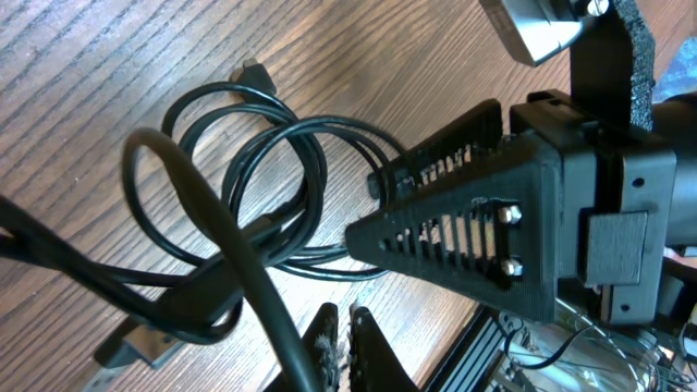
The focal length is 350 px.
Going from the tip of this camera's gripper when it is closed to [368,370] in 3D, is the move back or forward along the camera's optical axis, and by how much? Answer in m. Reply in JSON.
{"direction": "back", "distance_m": 0.035}

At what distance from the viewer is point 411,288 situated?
348mm

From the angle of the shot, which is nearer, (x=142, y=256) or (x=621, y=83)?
(x=621, y=83)

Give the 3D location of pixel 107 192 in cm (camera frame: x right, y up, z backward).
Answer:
(-13.0, 0.2, -18.9)

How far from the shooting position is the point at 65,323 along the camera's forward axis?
0.629ft

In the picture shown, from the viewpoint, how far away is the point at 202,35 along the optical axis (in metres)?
0.197

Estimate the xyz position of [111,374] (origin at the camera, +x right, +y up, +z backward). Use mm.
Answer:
(-142, -106, -209)

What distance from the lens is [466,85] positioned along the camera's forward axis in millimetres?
327

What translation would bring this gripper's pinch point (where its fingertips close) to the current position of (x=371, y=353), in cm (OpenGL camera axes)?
(0.5, 0.5, 2.9)

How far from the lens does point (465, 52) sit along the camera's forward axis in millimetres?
317

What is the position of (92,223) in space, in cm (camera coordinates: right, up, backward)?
(-13.8, -1.4, -18.8)

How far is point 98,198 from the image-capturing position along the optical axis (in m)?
0.187

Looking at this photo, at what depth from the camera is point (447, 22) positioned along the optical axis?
296 mm

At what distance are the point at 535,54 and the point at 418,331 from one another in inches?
12.35

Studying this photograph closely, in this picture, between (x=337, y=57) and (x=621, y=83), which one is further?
(x=337, y=57)

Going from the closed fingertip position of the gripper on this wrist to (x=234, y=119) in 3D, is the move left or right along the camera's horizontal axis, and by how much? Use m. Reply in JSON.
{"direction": "left", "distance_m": 0.070}

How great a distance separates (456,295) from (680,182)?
0.305 metres

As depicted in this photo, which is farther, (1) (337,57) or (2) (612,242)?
(1) (337,57)

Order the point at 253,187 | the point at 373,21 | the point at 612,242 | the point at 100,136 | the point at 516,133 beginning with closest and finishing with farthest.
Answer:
the point at 612,242 < the point at 516,133 < the point at 100,136 < the point at 253,187 < the point at 373,21

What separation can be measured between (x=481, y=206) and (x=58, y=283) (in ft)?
0.702

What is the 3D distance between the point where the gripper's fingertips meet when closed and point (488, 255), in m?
0.066

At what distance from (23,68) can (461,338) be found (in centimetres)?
43.9

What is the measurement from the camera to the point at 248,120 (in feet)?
0.731

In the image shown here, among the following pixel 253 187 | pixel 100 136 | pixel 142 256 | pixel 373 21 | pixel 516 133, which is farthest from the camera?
pixel 373 21

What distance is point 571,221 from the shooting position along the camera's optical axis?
0.362ft

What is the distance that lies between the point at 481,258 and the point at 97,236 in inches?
7.69

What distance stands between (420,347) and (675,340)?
22.1 cm
